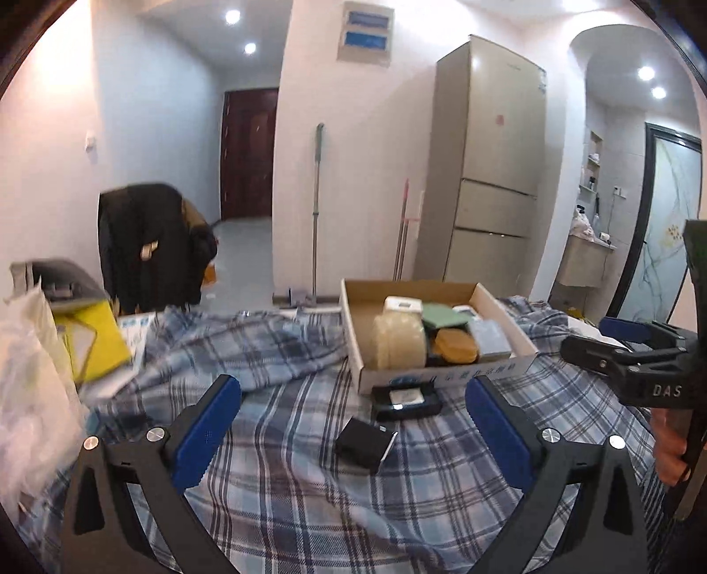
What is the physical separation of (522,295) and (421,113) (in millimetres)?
1400

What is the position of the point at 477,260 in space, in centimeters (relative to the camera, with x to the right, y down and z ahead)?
(66.7, -20.3, 134.1)

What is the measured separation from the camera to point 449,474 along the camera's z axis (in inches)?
7.39

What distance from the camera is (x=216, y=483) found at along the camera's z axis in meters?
0.153

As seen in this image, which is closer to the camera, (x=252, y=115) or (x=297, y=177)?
(x=297, y=177)

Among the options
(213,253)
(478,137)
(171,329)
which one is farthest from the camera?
(213,253)

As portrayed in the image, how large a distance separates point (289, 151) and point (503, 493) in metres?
1.679

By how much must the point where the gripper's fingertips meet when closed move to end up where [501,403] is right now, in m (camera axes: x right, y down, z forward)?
(0.052, 0.002, -0.050)

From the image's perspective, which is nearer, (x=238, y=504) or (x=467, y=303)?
(x=238, y=504)

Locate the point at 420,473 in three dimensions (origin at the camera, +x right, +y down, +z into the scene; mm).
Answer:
(57, 149, 190)

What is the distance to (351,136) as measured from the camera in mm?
1397

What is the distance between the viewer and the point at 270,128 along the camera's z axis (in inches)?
130.19

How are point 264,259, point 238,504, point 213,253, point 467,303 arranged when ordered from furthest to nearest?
point 264,259 → point 213,253 → point 467,303 → point 238,504

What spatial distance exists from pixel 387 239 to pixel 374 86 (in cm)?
100.2

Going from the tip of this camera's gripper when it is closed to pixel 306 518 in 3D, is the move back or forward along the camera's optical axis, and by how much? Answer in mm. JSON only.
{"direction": "forward", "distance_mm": 19}

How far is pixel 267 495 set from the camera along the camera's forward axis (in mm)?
162

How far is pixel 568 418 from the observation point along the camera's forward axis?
9.15 inches

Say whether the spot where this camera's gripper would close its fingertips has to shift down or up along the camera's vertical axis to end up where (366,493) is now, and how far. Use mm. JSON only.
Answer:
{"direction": "down", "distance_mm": 119}

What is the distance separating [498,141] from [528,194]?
350 millimetres

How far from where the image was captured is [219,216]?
3.803 meters

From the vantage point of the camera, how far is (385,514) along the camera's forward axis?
0.516 feet

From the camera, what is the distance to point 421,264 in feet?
5.550

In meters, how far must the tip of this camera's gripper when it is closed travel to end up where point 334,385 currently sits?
0.163

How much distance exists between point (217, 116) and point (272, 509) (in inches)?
175.31

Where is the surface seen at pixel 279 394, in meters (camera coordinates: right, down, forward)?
(-0.076, 0.100, 0.262)

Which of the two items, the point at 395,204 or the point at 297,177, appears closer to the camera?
the point at 297,177

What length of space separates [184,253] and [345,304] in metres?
1.144
